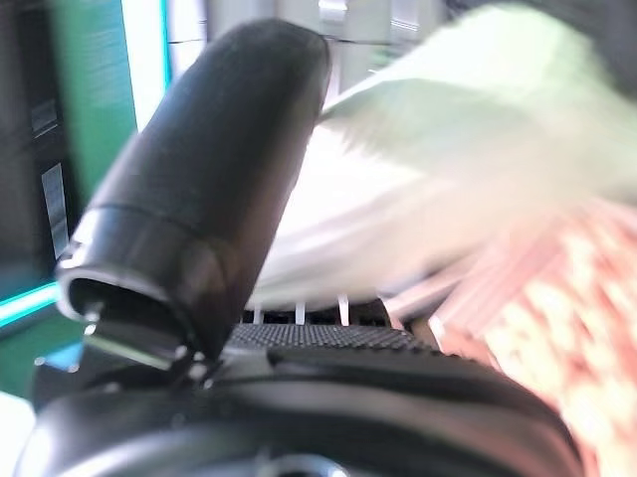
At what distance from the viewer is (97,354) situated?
1.95 inches

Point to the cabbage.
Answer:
[448, 150]
